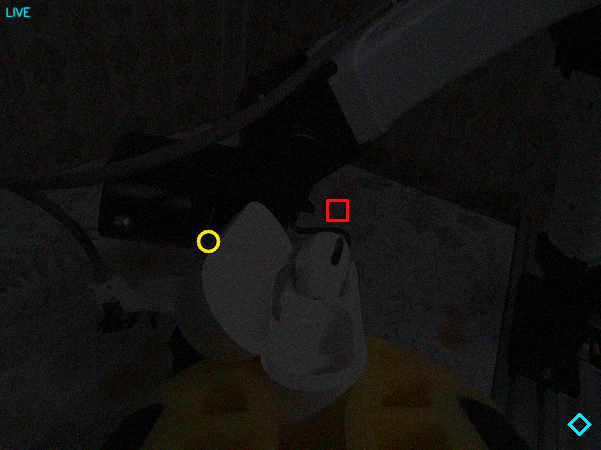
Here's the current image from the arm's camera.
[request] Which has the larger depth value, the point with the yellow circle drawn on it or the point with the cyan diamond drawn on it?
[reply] The point with the cyan diamond drawn on it.
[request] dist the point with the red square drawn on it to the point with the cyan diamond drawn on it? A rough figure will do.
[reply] 42 cm.
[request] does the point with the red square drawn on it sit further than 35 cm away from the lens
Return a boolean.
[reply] True
